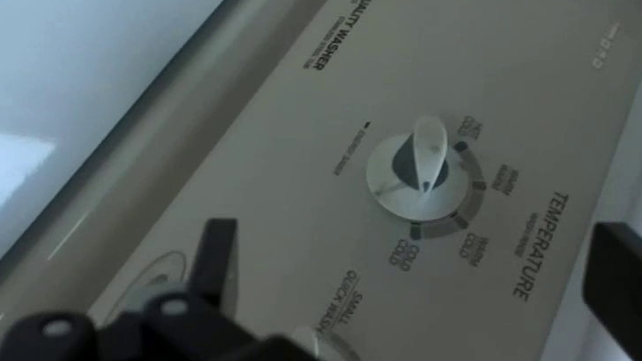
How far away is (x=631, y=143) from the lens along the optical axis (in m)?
0.265

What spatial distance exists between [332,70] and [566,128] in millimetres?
100

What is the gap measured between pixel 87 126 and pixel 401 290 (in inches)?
5.34

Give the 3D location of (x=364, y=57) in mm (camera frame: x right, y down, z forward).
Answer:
(19, -55, 290)

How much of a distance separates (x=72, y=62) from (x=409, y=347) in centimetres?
16.2

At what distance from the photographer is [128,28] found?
26.2cm

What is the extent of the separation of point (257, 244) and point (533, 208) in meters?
0.106

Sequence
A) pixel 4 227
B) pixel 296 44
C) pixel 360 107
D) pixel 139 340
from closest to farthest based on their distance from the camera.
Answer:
pixel 139 340 < pixel 4 227 < pixel 360 107 < pixel 296 44

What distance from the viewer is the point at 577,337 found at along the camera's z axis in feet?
0.703

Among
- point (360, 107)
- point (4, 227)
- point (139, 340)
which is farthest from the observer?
point (360, 107)

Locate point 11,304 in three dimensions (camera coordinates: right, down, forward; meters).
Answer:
(-0.112, 0.045, 0.231)

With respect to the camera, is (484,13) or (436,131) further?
(484,13)

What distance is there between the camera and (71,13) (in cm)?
24.2

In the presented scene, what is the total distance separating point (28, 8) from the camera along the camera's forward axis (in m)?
0.229

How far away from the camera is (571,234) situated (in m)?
0.250

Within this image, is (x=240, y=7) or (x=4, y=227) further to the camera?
(x=240, y=7)

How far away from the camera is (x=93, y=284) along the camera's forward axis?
0.794ft

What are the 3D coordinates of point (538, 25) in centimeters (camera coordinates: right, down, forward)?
(9.9, -7.1, 30.3)

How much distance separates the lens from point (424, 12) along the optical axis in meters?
0.306

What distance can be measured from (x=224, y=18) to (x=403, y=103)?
0.095m

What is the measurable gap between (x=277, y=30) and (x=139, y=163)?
0.098 meters

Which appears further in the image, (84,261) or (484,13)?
(484,13)

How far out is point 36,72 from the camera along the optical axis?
0.234 metres
